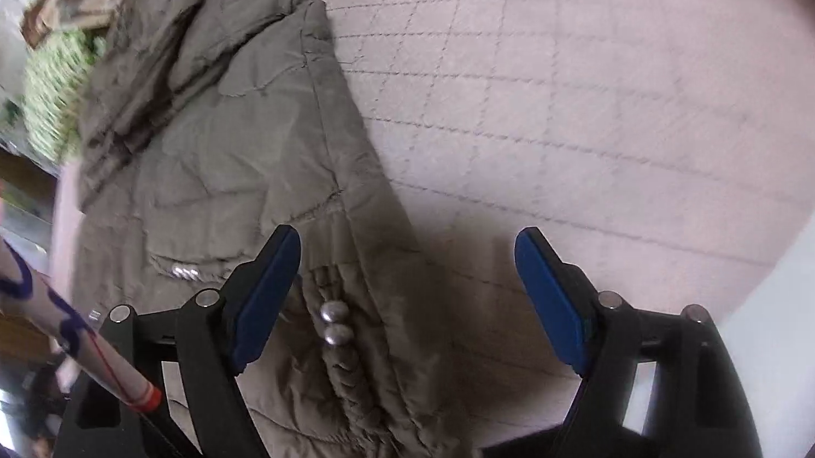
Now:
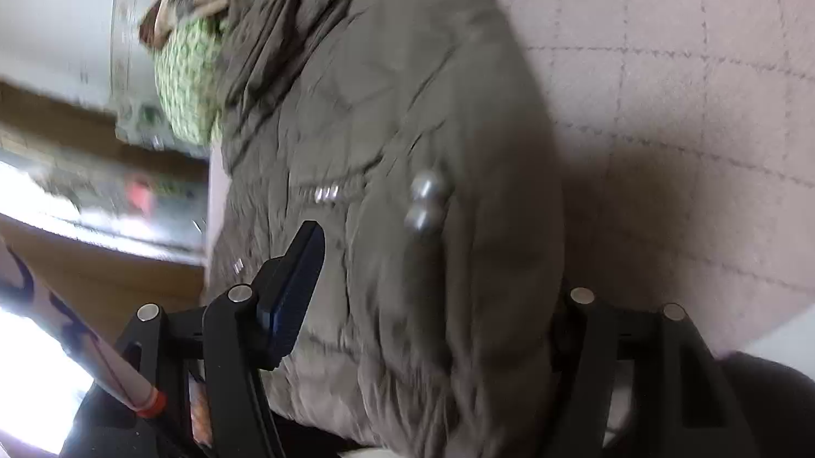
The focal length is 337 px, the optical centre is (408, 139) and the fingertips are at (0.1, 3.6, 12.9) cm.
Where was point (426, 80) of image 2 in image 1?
[307, 209]
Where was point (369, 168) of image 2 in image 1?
[227, 261]
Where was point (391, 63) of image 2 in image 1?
[258, 166]
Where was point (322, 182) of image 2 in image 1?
[180, 259]
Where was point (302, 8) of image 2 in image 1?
[177, 65]
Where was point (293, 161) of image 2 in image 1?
[150, 225]
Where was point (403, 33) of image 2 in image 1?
[273, 141]
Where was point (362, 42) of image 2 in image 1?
[229, 130]
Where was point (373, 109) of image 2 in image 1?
[235, 206]
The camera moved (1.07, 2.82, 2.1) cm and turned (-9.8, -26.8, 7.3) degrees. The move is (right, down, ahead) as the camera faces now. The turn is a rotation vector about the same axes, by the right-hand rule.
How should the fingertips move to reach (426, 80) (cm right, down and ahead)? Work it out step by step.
Same point in image 1: (307, 209)
Lens distortion: too large to triangulate
Depth ≈ 13.1 cm
Right of the camera = (x - centre x) × depth / focal length = (426 - 408) × 13.1 / 337 = 0.7 cm
Down from the camera = (y - centre y) × depth / focal length = (80 - 139) × 13.1 / 337 = -2.3 cm
From the fingertips = (right, down, depth) - fingertips = (0.7, -2.3, 13.1) - (0.1, 3.6, 12.9) = (0.6, -5.9, 0.2) cm
Between the fingers? no
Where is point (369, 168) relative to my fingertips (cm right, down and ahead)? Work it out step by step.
Same point in image 1: (227, 261)
Lens distortion: too large to triangulate
Depth ≈ 15.0 cm
Right of the camera = (x - centre x) × depth / focal length = (369 - 408) × 15.0 / 337 = -1.7 cm
Down from the camera = (y - centre y) × depth / focal length = (168 - 139) × 15.0 / 337 = 1.3 cm
From the fingertips = (right, down, depth) - fingertips = (-1.7, 1.3, 15.0) - (0.1, 3.6, 12.9) = (-1.8, -2.3, 2.1) cm
Between the fingers? no
